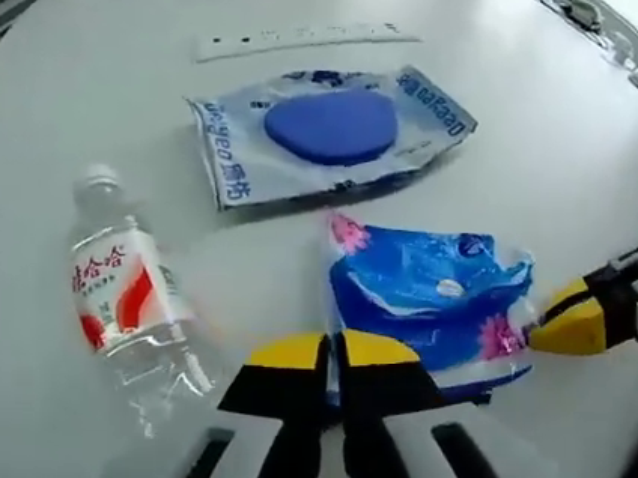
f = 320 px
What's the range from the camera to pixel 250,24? 31.3 cm.
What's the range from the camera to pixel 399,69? 27.5 cm.
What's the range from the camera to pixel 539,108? 31.3 cm.
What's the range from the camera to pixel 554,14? 69.0 cm.
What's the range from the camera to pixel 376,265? 18.0 cm.
